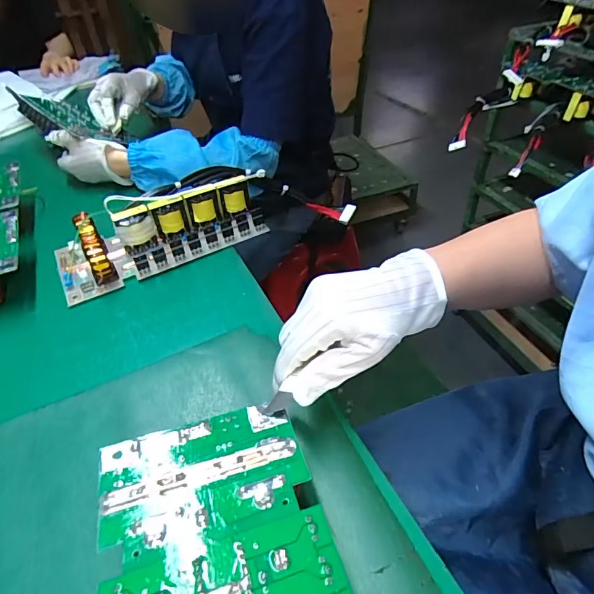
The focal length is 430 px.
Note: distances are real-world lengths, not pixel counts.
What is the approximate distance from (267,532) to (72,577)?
149 millimetres

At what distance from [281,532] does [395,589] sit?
0.283ft

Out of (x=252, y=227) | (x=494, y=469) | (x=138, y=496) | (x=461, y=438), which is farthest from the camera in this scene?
(x=252, y=227)

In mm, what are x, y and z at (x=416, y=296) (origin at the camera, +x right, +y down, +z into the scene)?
(92, -1, 327)

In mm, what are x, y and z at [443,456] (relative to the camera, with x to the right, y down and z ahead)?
(145, 157, 419)

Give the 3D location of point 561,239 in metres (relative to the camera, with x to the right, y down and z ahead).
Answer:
(0.220, -0.048, 0.354)

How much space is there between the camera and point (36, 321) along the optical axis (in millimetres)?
475

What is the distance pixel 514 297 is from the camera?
394 millimetres

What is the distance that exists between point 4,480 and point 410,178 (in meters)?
1.575

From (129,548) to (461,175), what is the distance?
169.8 cm

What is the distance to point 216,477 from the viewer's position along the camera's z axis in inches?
10.79

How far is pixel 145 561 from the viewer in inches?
9.43

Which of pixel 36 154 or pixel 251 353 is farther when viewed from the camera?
pixel 36 154

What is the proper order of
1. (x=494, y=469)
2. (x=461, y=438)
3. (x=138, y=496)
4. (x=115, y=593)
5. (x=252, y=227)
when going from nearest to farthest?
1. (x=115, y=593)
2. (x=138, y=496)
3. (x=494, y=469)
4. (x=461, y=438)
5. (x=252, y=227)

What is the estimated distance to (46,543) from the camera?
305 mm

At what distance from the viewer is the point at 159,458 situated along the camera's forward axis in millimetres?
283

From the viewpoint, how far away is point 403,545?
291mm

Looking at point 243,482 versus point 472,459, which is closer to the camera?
point 243,482

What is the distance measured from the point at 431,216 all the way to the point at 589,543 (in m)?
1.522

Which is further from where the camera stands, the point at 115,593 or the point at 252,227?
the point at 252,227

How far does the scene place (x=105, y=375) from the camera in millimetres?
419

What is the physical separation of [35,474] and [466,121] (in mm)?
963

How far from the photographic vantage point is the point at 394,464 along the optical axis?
40.3cm
